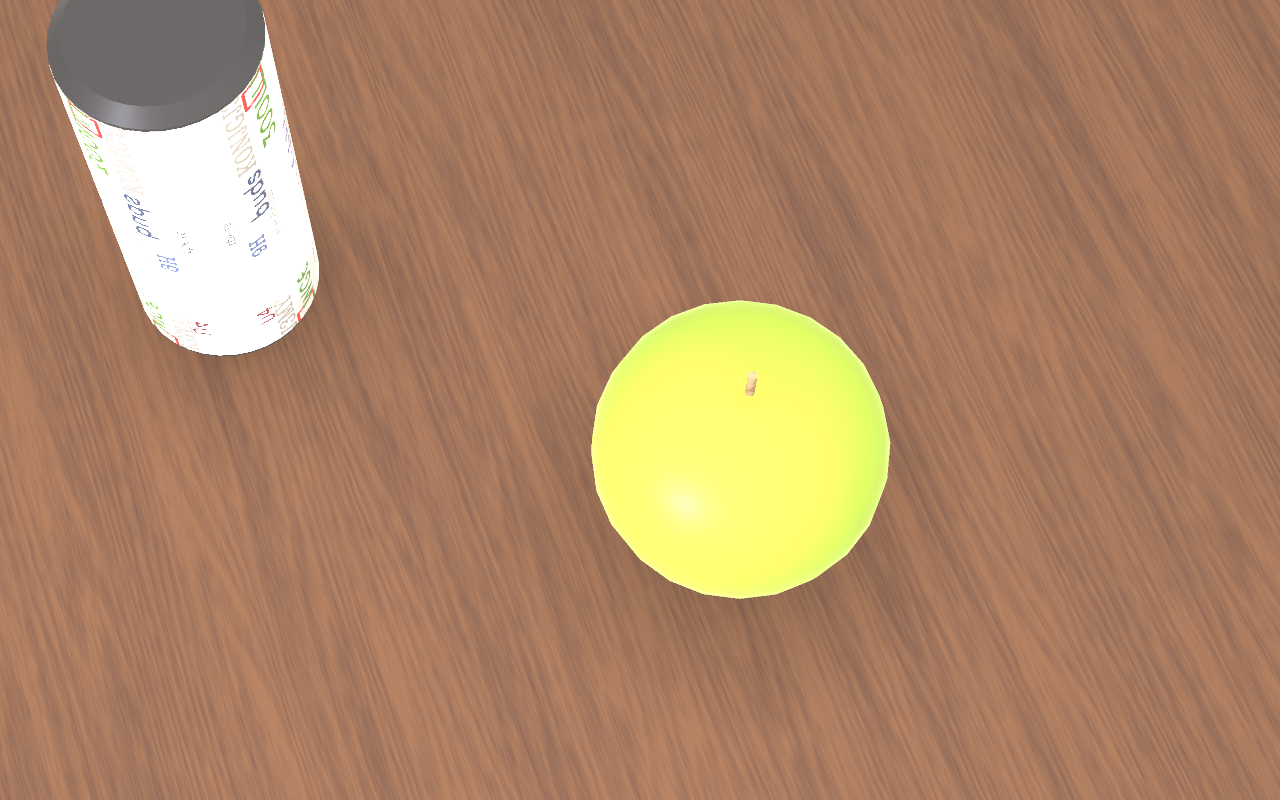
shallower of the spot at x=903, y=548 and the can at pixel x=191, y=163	can at pixel x=191, y=163
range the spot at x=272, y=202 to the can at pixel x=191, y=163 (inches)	1.7
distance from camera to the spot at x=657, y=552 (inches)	23.0
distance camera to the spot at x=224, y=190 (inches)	22.3
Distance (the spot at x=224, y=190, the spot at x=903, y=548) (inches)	8.5
